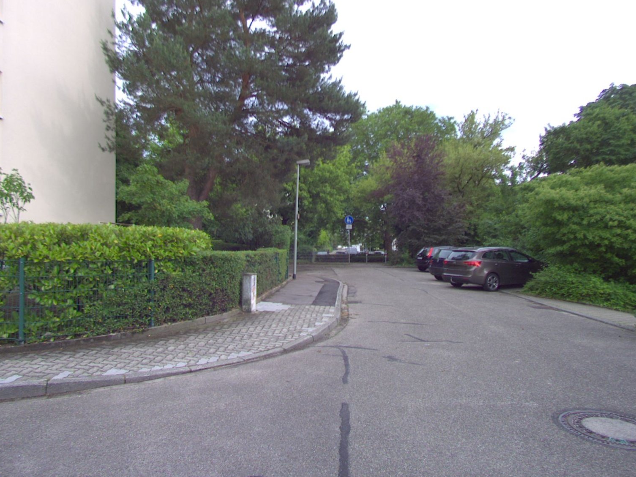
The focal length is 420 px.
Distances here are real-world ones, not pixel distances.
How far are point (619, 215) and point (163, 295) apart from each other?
12.9 meters

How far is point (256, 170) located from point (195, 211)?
17.1ft

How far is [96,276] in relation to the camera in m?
5.97

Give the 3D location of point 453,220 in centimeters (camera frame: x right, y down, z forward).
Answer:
(875, -116, 2803)

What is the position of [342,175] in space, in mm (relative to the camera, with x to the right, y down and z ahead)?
(1510, -3941, 27122)

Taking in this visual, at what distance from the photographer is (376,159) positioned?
152ft

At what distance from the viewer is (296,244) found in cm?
1640

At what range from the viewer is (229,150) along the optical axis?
14163 mm

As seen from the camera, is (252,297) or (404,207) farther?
(404,207)

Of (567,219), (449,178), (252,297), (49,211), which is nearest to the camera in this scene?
(252,297)

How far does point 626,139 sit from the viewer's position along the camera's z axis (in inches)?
1116

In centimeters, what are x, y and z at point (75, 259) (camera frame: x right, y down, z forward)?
(-346, 29, 582)

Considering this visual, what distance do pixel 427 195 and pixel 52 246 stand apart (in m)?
25.5

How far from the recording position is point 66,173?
15056 millimetres

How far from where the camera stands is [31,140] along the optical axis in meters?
13.2

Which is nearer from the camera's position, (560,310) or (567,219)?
(560,310)

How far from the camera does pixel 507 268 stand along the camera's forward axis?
15237 mm

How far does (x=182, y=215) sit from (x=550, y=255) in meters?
13.1

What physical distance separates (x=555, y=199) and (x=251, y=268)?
9817 mm

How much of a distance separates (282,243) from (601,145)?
998 inches

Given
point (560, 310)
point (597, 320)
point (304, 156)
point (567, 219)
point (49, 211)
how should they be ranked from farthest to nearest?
point (304, 156) > point (49, 211) > point (567, 219) > point (560, 310) > point (597, 320)

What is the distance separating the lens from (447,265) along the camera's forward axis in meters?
15.5
